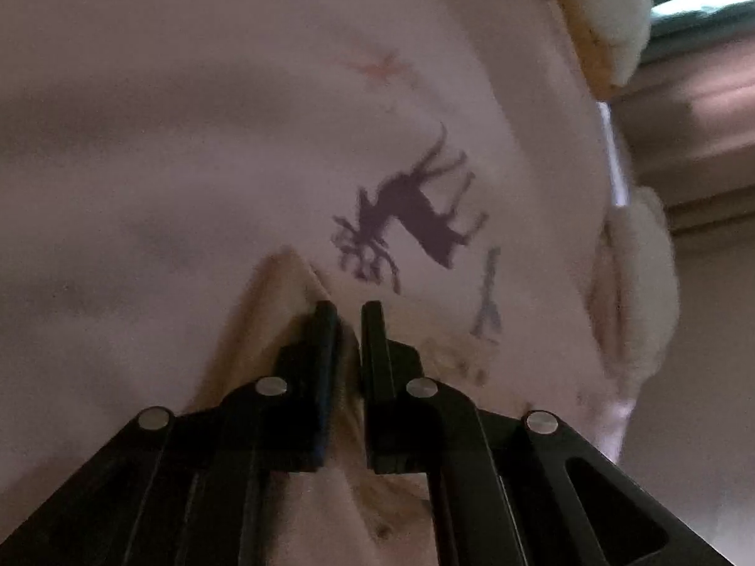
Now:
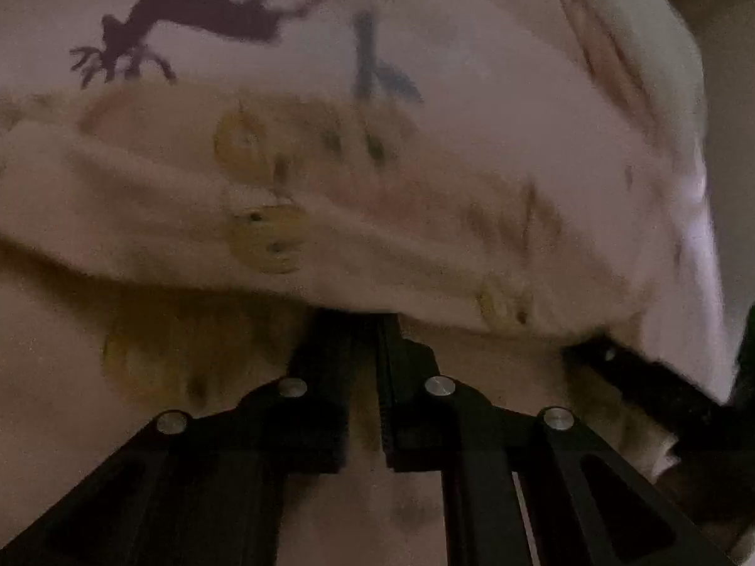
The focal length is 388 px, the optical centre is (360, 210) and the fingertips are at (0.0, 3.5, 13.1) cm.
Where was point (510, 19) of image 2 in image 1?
[562, 258]
